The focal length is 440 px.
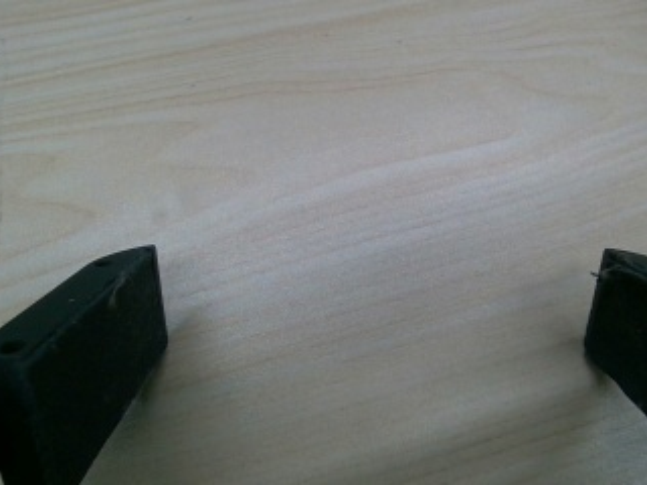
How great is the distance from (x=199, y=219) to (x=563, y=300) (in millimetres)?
105

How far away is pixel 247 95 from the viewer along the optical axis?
0.145 m

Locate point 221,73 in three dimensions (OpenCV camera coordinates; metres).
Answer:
(-0.034, -0.057, 0.149)

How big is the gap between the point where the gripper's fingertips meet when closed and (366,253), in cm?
1.2

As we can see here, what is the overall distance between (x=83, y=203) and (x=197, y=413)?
0.227 feet

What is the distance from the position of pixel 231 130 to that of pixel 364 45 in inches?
2.25

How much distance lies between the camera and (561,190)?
13.2 centimetres

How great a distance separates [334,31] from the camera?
15.7 cm

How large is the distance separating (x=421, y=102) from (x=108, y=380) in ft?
0.395

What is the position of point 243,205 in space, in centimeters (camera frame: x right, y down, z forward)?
(-2.3, -1.1, 12.9)

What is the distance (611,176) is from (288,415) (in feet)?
0.394

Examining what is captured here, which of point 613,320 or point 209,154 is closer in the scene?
point 613,320

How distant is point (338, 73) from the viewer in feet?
0.487

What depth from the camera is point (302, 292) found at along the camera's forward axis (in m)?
0.121

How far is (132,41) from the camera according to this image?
15.6 cm

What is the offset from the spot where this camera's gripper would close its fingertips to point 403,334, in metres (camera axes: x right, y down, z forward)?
(0.008, 0.017, 0.003)

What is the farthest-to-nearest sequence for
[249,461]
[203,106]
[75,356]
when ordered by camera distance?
[203,106] → [249,461] → [75,356]

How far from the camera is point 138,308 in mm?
82

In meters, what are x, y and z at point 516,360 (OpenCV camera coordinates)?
(0.051, 0.031, 0.114)

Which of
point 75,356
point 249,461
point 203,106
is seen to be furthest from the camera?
point 203,106

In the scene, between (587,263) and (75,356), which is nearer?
(75,356)

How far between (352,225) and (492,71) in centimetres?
7.9

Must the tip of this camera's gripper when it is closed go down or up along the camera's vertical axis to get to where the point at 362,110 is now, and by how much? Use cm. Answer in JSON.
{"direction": "up", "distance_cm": 5.1}

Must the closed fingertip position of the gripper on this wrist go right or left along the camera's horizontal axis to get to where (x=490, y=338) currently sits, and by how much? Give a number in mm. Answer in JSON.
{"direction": "right", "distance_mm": 32}

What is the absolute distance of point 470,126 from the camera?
0.465 ft

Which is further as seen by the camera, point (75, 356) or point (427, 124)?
point (427, 124)

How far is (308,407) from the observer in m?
0.110
